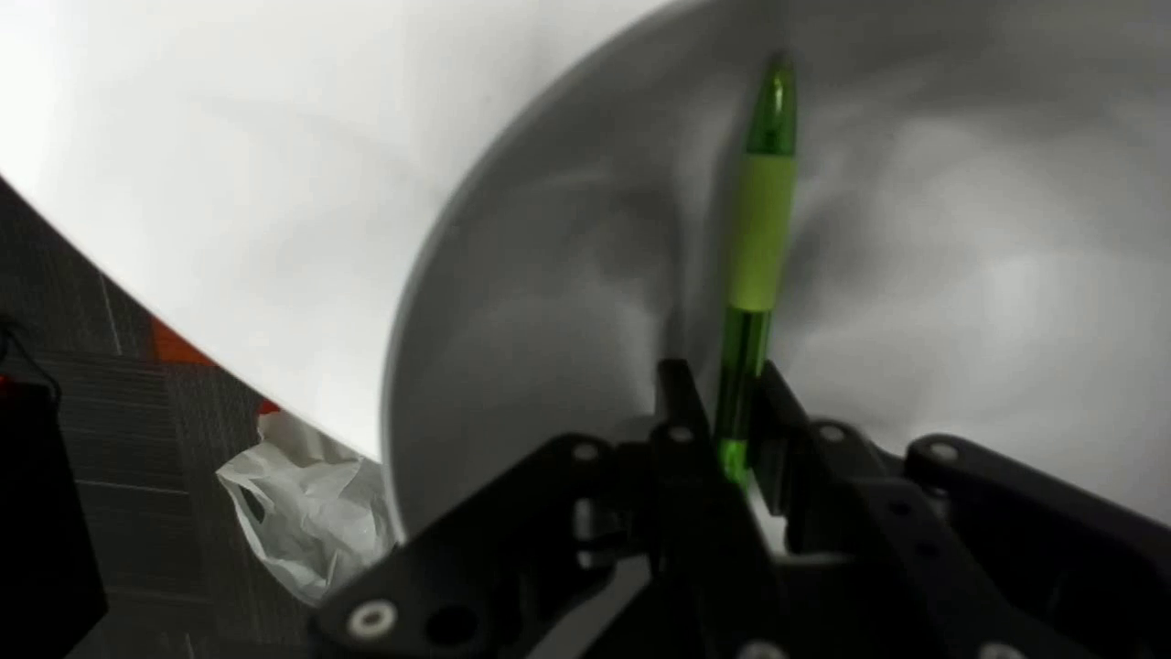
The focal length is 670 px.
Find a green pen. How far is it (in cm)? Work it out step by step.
Location: (770, 163)
Edge pixels: (729, 265), (780, 272)
Size in pixels = √((780 − 729)² + (272 − 265)²) = 51 px
Real size ≈ 1.1 cm
Distance = focal length × real size ÷ size in pixels = 670 × 1.1 ÷ 51 = 14.5 cm
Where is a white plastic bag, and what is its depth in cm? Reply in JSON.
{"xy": [315, 524], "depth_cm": 82.3}
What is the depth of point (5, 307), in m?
1.053
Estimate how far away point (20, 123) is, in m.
0.165
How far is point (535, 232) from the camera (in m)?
0.122
